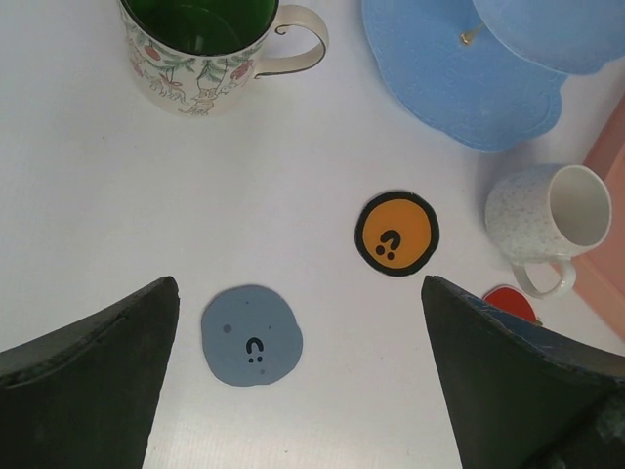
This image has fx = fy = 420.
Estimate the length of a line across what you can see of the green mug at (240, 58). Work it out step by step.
True span ≈ 14.6 cm
Opposite edges: (130, 58), (322, 58)
Span in the image = 322 − 130 = 192 px
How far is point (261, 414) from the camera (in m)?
0.35
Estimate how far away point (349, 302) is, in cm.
38.9
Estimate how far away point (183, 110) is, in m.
0.34
